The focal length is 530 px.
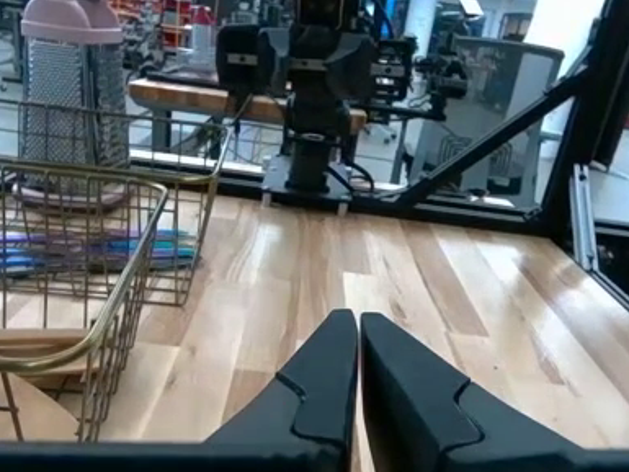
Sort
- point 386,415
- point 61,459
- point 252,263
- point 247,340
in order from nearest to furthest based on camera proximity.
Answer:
point 61,459, point 386,415, point 247,340, point 252,263

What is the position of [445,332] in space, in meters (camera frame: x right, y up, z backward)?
(0.133, -0.099, -0.538)

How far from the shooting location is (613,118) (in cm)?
85.0

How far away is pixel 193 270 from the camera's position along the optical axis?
1.852 ft

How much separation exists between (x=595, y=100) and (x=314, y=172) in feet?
1.44

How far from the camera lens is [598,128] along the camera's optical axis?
814mm

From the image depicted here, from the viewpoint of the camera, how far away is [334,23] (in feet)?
1.70

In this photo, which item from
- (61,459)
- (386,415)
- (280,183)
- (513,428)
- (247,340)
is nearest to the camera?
(61,459)

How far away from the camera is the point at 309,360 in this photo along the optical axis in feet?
0.26

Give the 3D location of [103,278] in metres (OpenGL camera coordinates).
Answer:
(-0.212, -0.043, -0.527)

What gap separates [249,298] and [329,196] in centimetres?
30.5

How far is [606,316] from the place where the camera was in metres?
0.62

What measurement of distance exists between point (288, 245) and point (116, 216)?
21.4cm

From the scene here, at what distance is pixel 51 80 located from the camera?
2.064 feet

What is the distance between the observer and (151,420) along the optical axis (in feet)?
1.20

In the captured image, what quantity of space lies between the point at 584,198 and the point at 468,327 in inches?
14.64

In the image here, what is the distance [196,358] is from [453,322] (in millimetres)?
273

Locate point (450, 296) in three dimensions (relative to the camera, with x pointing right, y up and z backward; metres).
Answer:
(0.158, -0.071, -0.616)

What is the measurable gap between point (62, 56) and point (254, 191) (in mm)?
314

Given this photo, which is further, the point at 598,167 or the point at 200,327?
the point at 598,167

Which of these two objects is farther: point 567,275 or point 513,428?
point 567,275

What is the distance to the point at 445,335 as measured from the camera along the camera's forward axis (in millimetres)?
531
